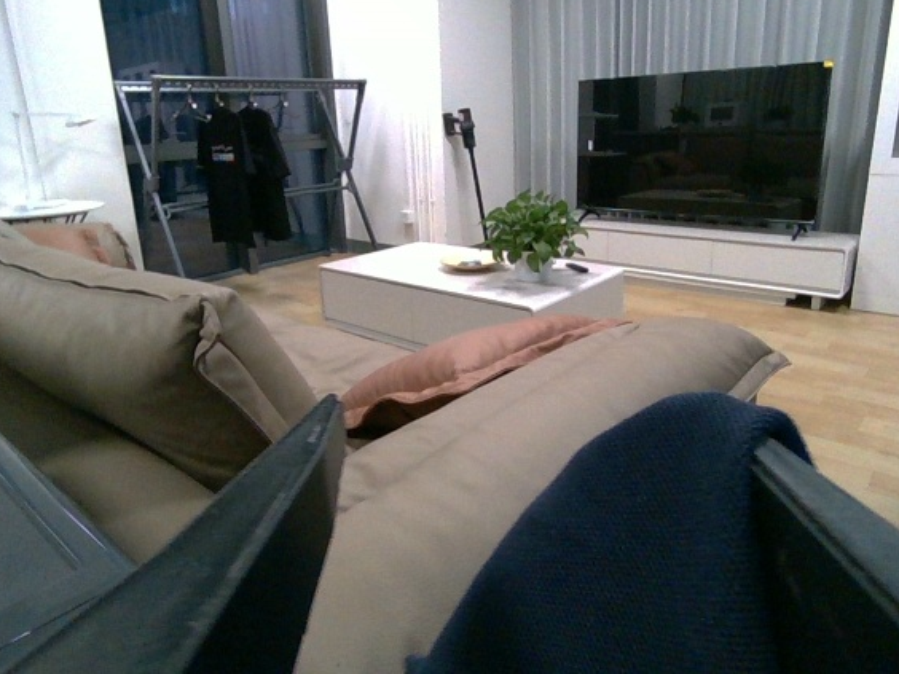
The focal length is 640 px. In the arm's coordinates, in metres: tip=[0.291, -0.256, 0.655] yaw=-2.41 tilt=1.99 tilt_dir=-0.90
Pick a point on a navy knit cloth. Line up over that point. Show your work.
Navy knit cloth: at (647, 547)
Going straight down, the gripper lands at: (527, 509)
Error right in the image ≈ 0.015 m
Error up in the image ≈ -0.016 m
Image right, in the arm's axes = (cos(yaw), sin(yaw)) = (cos(-2.41), sin(-2.41)) = (-0.744, -0.668)
Image up, in the arm's axes = (-sin(yaw), cos(yaw)) = (0.668, -0.744)
Move = error right × image right + error up × image up = 0.015 × (-0.744, -0.668) + (-0.016) × (0.668, -0.744) = (-0.022, 0.002) m
New position = tip + move = (0.291, -0.256) + (-0.022, 0.002) = (0.269, -0.254) m
Distance to move = √((-0.022)² + 0.002²) = 0.022 m
Already lined up (within 0.02 m)? 0.022 ≥ 0.02, so no
